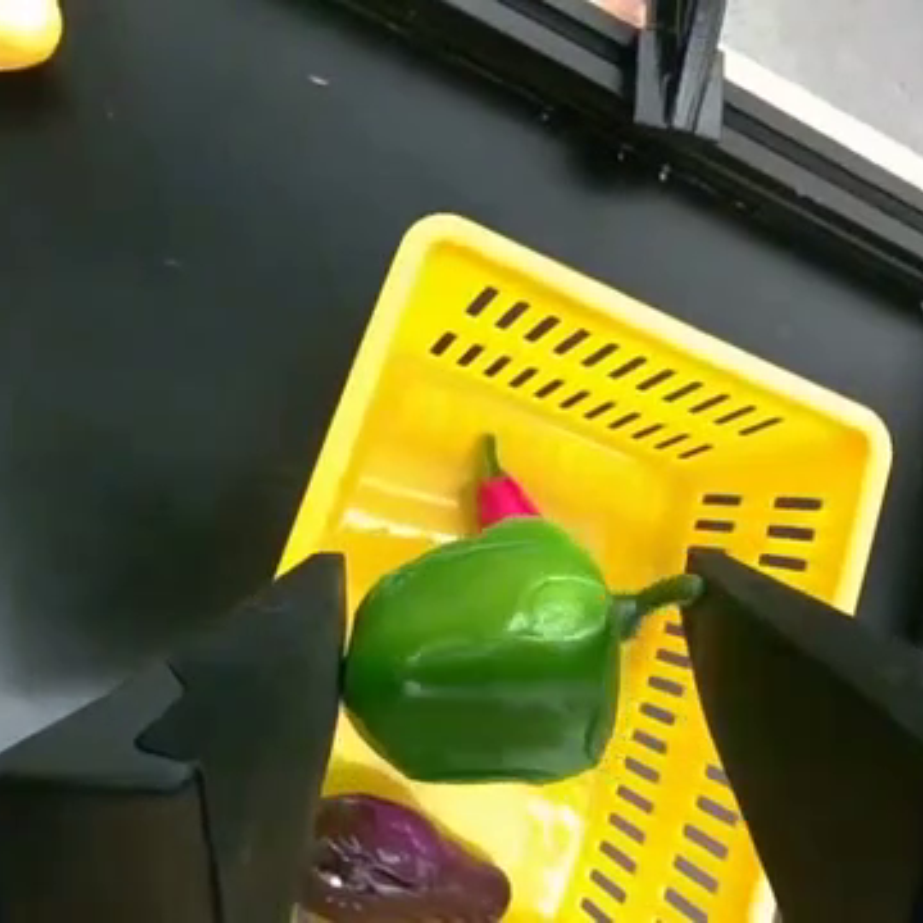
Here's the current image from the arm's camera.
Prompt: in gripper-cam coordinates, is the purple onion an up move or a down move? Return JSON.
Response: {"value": "down"}

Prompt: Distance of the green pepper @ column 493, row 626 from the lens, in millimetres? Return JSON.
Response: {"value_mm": 101}

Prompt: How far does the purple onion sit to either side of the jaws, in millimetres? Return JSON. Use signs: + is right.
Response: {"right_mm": -26}

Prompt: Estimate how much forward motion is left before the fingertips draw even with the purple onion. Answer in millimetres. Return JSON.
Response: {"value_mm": 48}

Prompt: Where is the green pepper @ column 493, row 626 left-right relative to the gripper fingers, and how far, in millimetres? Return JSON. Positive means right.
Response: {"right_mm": -6}

